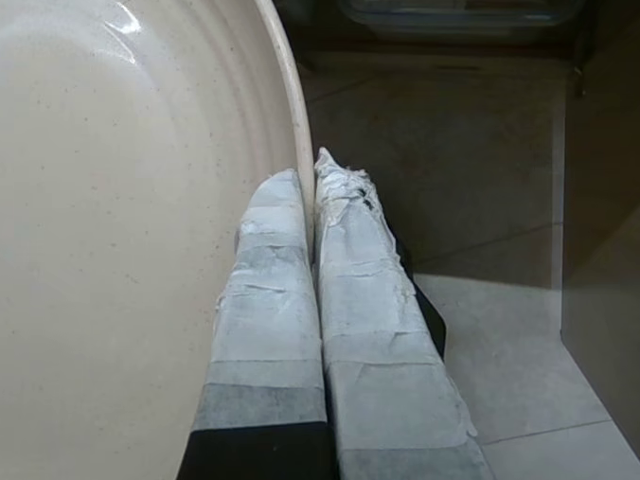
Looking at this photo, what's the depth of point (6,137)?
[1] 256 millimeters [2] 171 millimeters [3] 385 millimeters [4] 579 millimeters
[2] 171 millimeters
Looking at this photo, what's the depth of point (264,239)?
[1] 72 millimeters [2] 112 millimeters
[2] 112 millimeters
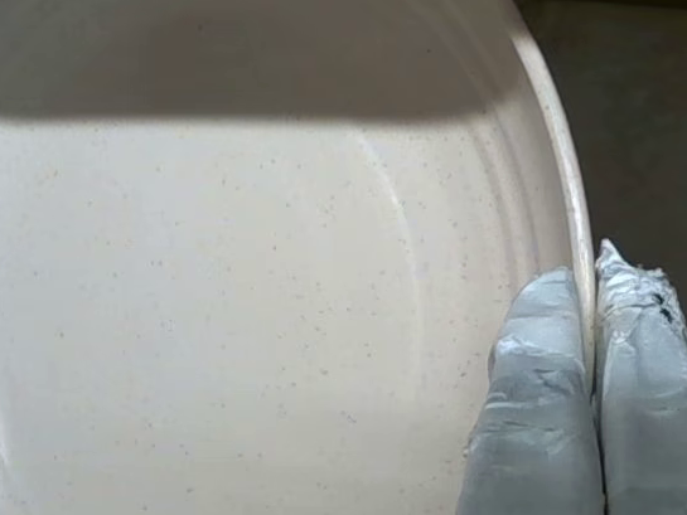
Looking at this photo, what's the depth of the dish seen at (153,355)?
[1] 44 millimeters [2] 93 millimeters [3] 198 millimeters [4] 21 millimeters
[3] 198 millimeters
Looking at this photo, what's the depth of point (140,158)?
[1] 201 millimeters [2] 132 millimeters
[1] 201 millimeters
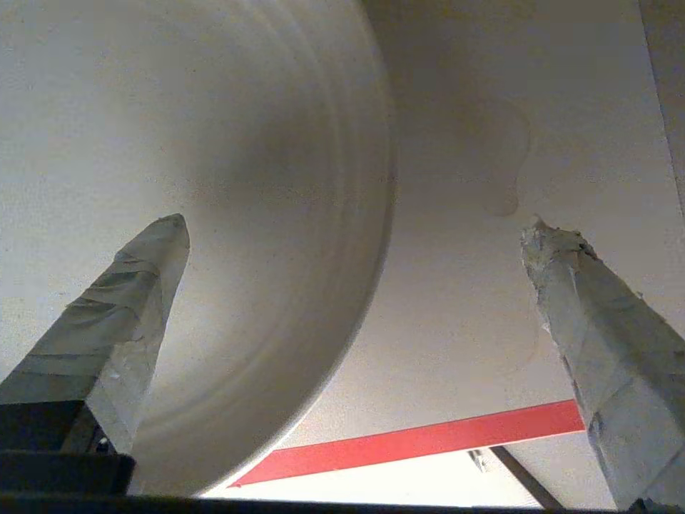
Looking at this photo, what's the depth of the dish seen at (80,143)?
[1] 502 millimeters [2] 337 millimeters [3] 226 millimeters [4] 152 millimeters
[4] 152 millimeters
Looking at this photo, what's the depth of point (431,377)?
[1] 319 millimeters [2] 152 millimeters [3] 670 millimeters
[2] 152 millimeters
